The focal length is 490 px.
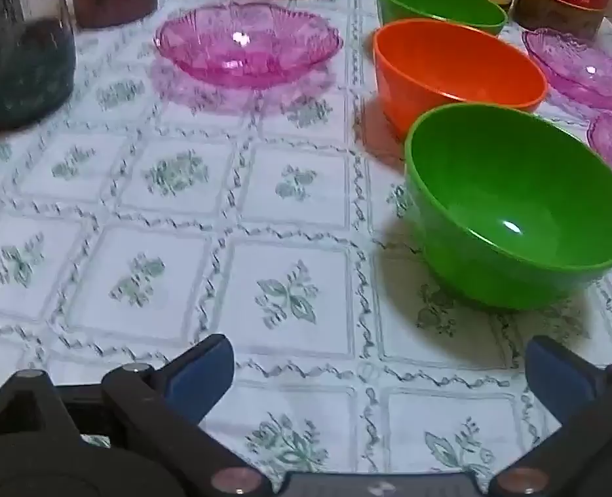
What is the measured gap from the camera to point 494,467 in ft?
0.692

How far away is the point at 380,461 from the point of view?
0.213 m

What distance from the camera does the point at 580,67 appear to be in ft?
1.810

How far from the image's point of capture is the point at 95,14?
50.0cm

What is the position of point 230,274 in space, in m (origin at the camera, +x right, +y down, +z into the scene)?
(-0.045, 0.015, 0.287)

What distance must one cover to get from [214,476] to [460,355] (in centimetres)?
21.9

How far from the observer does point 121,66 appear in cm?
44.8

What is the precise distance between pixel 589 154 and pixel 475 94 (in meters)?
0.161

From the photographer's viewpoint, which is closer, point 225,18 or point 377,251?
point 377,251

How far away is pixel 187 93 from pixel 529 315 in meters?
0.337

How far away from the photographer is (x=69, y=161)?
34.4cm

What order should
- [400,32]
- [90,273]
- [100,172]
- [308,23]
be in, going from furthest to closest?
1. [308,23]
2. [400,32]
3. [100,172]
4. [90,273]

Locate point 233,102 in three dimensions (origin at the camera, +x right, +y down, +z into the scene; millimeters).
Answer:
(-66, -127, 416)

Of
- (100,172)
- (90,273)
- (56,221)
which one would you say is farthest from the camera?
(100,172)

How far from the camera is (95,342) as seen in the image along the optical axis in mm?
243

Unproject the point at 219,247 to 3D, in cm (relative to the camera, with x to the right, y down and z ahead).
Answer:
(-5.4, -0.1, 30.2)

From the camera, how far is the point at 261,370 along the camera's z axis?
0.242 metres

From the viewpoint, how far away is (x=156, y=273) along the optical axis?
0.922 feet

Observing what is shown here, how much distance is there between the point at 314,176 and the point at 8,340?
0.237 m

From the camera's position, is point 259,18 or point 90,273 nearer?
point 90,273

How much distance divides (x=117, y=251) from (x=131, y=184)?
0.063m

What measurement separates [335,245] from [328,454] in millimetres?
137

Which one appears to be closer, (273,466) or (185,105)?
(273,466)
